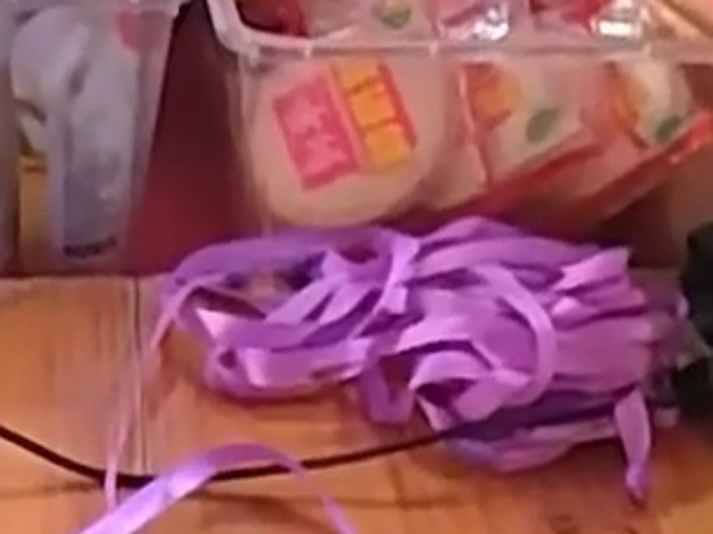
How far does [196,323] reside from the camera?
1.786 feet

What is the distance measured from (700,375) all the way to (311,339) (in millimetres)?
133

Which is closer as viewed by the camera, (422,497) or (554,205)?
(422,497)

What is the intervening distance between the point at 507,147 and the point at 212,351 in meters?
0.15

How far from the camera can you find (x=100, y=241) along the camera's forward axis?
2.109ft

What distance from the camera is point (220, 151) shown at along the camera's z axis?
2.280 ft

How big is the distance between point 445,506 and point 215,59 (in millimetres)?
242

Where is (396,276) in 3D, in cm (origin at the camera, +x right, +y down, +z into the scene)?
(1.4, 0.4, 55.2)

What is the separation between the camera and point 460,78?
0.60 metres

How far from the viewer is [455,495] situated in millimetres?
504

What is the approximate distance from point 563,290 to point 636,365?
0.04 metres

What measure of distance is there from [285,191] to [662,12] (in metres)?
0.17

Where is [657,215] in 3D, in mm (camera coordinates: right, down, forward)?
(124, -21, 662)

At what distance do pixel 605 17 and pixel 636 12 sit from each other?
13 millimetres

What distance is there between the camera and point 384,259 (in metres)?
0.56

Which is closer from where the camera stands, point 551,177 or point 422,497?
point 422,497

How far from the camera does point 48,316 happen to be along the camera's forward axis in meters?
0.55

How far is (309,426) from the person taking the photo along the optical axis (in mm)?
525

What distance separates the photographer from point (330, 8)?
719 mm

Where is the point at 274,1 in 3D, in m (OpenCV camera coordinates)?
(-0.041, -0.128, 0.758)

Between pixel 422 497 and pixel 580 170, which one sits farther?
pixel 580 170
